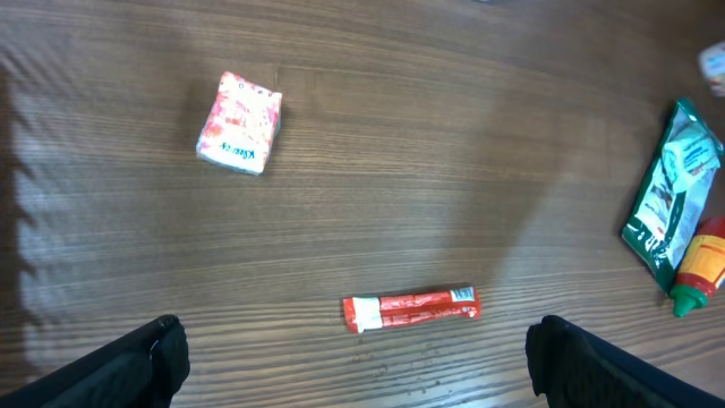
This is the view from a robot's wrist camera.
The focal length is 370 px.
Prompt: From this vantage point, how far off is pixel <25, 372>?
Response: Around 25.5 cm.

Prompt: Tell me the distance from the viewpoint to pixel <416, 137>.
Response: Around 40.3 cm.

Prompt: Tell me how far it is between pixel <416, 137> and pixel <335, 86>.
Response: Around 10.2 cm.

Prompt: depth check: pixel <213, 235> beyond pixel <426, 374>?
Response: Nope.

Prompt: between pixel <335, 86> and pixel <657, 194> which is further from camera
Response: Pixel <657, 194>.

Prompt: Please verify whether the lens is less than 70 cm from pixel <212, 41>.
Response: Yep.

